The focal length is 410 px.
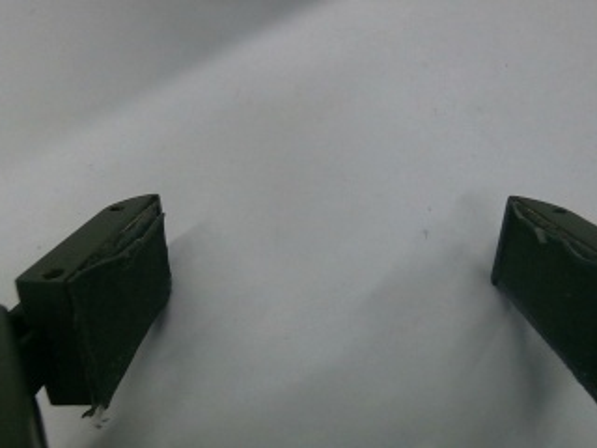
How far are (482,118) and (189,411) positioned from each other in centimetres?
11.5

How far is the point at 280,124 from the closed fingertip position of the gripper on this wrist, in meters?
0.042

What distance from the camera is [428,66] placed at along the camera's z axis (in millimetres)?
132

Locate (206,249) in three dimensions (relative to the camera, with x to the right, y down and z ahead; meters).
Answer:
(-0.024, 0.007, 0.105)

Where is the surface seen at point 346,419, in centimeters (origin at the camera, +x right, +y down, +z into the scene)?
(1.0, 4.3, 8.8)

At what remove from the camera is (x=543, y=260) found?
0.075 meters

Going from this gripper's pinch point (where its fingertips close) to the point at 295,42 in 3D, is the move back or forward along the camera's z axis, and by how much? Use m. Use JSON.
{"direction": "forward", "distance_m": 0.023}

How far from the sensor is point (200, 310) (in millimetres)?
98

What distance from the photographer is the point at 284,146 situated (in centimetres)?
11.9

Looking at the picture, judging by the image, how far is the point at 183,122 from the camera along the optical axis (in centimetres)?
12.2

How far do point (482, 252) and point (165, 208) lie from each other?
0.279ft

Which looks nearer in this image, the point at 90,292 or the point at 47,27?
the point at 90,292

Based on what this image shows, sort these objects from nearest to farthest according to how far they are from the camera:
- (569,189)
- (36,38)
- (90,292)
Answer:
(90,292) → (569,189) → (36,38)

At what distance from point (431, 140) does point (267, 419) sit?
8.8 centimetres

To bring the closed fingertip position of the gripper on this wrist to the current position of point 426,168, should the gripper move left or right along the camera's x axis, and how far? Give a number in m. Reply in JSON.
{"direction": "right", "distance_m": 0.025}

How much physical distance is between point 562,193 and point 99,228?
0.387ft

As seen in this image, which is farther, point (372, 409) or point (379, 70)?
point (379, 70)

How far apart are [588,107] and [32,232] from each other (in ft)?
0.550

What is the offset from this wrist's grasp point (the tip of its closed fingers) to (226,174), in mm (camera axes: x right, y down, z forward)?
(-32, -21, 1)

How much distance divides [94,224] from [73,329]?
0.074ft

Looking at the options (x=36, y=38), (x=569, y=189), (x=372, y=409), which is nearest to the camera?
(x=372, y=409)

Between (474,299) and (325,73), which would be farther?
(325,73)

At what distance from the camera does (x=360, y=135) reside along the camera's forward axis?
12.0cm

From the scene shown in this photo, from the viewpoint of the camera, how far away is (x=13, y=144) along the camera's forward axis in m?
0.119

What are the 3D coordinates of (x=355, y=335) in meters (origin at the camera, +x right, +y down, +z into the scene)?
(0.014, 0.026, 0.096)

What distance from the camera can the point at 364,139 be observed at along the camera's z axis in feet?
0.394

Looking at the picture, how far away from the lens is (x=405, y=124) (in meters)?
0.122
